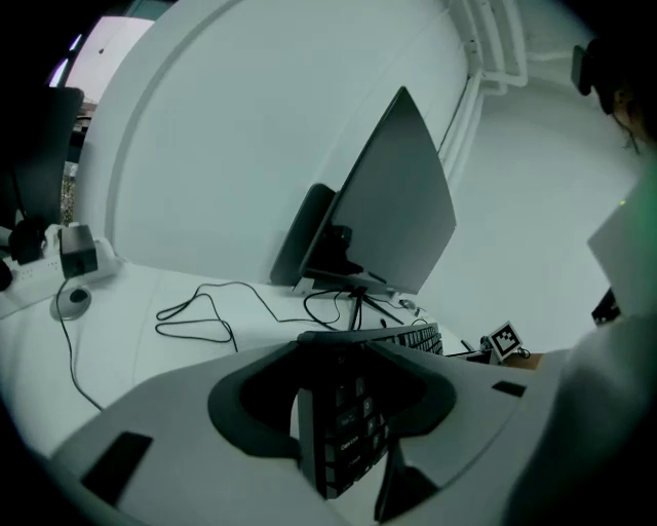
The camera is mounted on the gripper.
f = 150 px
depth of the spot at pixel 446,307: 85.0 centimeters
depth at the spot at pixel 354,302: 50.4 centimeters
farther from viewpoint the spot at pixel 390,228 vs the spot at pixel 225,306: the spot at pixel 390,228
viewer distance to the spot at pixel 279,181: 33.9 centimeters
